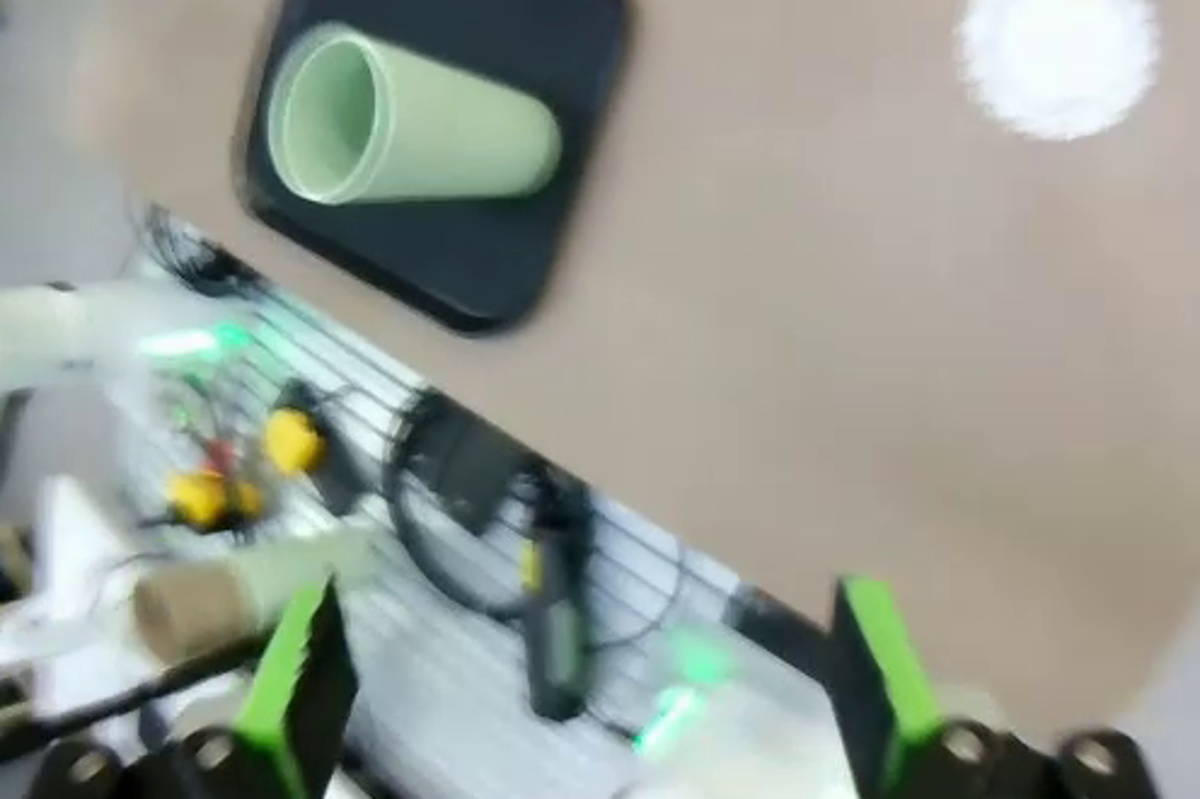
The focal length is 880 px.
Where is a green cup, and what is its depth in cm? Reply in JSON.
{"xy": [405, 110], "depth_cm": 41.0}
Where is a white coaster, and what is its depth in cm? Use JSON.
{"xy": [1060, 37], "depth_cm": 37.0}
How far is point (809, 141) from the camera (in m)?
0.45
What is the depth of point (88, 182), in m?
2.48
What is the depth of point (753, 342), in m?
0.48
